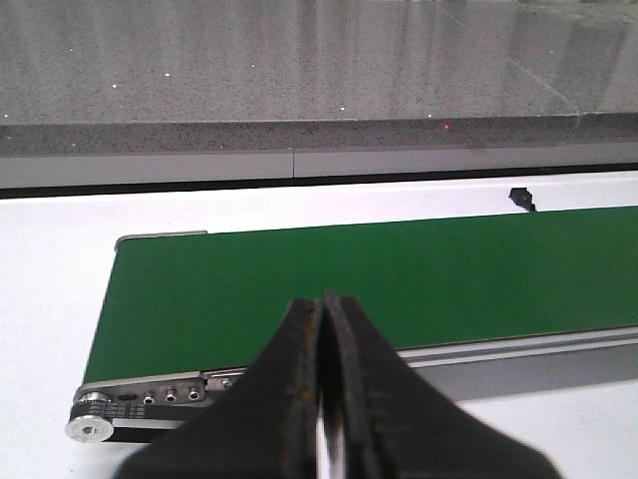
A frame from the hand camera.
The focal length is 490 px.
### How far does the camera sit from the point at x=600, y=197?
It's 652 millimetres away.

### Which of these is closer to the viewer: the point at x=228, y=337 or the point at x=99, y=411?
The point at x=99, y=411 sits closer.

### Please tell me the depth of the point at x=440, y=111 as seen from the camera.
Its depth is about 623 millimetres.

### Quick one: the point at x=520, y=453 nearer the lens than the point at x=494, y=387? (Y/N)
Y.

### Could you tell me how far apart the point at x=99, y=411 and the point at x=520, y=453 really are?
My estimate is 303 millimetres.

